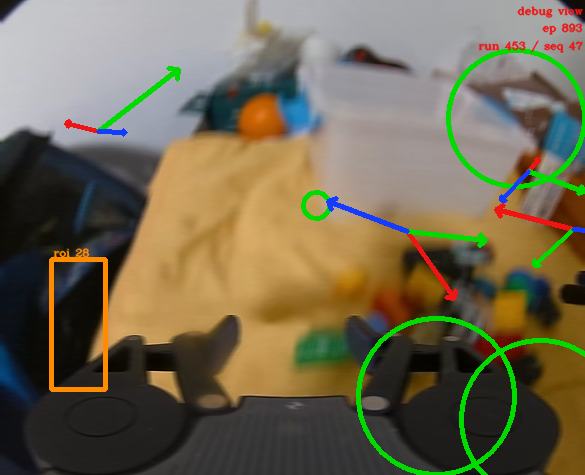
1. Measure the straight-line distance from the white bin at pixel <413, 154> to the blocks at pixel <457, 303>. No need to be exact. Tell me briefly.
Straight line: 14 cm.
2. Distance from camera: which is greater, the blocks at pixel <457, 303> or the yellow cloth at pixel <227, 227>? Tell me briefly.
The yellow cloth, I'd say.
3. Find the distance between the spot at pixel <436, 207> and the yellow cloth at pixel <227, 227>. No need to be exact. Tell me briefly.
Estimated: 24 cm.
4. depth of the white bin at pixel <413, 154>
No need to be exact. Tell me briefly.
22 cm from the camera.
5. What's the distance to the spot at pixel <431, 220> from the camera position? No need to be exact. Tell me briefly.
It's 30 cm away.
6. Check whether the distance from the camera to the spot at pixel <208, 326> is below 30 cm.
Yep.
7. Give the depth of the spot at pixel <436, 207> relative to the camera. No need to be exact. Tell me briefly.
Somewhere near 28 cm.
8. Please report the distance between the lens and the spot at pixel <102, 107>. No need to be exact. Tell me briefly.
It's about 53 cm away.
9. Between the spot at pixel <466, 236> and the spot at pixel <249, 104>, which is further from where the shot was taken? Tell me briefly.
The spot at pixel <249, 104> is more distant.
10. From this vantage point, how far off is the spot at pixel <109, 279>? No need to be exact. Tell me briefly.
The camera is 45 cm from the spot at pixel <109, 279>.
